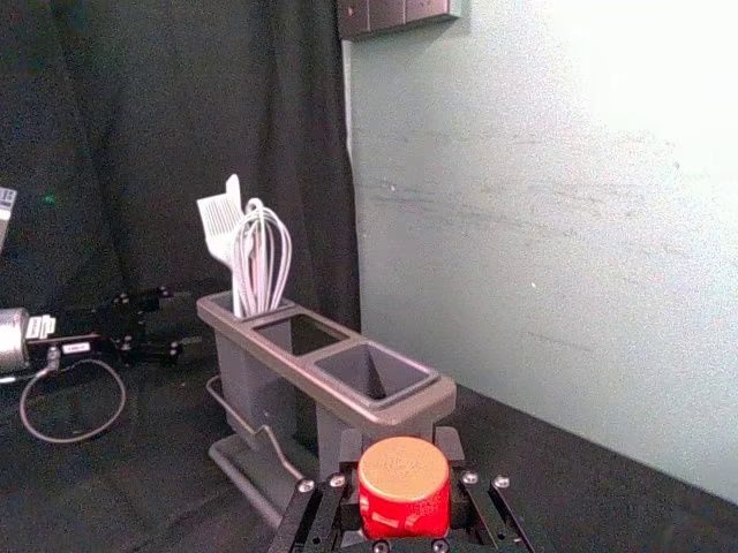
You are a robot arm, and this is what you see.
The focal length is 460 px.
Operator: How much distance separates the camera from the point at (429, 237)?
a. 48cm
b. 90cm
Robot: b.
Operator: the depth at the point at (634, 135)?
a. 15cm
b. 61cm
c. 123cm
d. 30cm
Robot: b.
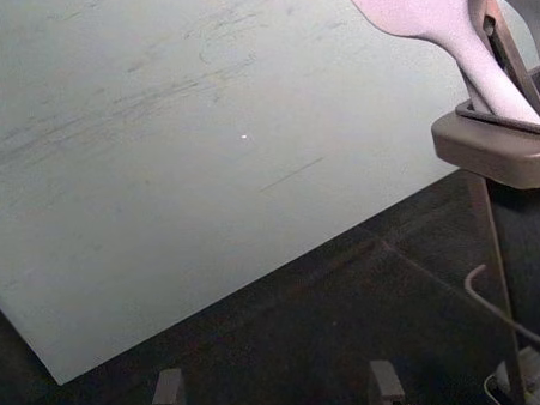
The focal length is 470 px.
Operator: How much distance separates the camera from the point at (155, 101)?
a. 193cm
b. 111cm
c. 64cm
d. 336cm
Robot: c.
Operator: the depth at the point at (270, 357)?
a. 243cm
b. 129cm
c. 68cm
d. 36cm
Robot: d.
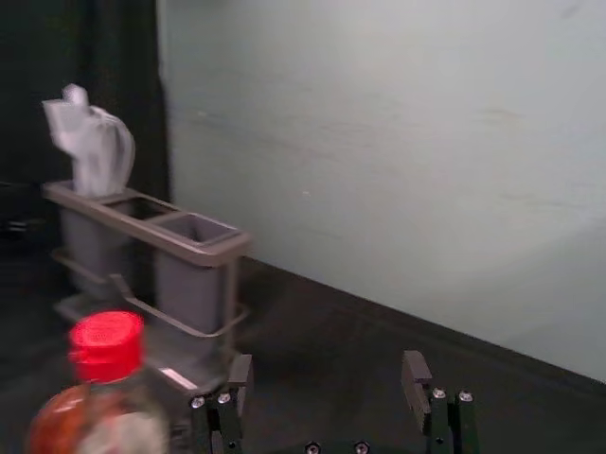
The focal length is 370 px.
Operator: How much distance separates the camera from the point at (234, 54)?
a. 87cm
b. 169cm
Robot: a.
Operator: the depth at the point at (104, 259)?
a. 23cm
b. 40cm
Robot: b.
